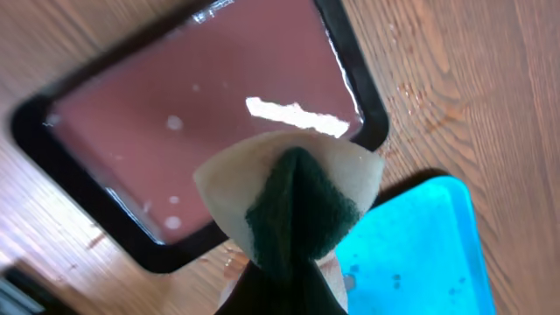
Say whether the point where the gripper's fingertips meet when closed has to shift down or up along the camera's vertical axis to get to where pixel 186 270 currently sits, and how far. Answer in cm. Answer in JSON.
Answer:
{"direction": "down", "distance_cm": 9.4}

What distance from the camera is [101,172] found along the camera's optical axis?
26.2 centimetres

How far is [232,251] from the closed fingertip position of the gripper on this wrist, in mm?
247

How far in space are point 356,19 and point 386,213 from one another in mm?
220

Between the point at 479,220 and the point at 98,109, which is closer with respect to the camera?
the point at 98,109

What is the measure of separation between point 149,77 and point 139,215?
0.14 metres

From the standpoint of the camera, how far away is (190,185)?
284mm

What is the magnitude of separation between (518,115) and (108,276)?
0.51 metres

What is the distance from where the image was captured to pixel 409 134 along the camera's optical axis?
0.32 metres

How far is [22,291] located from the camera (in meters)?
0.29

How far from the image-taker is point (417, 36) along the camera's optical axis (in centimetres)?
28.4

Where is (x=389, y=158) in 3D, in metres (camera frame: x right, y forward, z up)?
(0.125, 0.324, -0.001)

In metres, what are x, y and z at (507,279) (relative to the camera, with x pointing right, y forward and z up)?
(0.351, 0.436, -0.188)

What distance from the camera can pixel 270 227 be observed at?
66 mm

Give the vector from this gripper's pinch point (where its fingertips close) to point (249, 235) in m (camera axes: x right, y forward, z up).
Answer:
(-0.006, -0.026, 0.015)

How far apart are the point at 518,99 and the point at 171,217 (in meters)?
0.42

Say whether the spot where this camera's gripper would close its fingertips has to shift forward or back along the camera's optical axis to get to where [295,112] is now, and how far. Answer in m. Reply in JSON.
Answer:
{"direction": "forward", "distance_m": 0.185}

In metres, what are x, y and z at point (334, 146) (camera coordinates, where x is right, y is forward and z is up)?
(0.015, 0.080, 0.003)

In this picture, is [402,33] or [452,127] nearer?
[402,33]

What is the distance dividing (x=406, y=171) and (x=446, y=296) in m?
0.23

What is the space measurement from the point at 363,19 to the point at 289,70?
8.6 centimetres

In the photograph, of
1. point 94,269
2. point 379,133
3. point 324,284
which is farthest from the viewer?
point 94,269

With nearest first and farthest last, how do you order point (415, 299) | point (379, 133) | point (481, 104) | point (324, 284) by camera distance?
point (324, 284), point (379, 133), point (481, 104), point (415, 299)

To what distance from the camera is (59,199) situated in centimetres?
26.9

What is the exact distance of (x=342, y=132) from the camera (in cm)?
29.6

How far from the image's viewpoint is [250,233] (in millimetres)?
69

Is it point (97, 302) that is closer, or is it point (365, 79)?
point (365, 79)
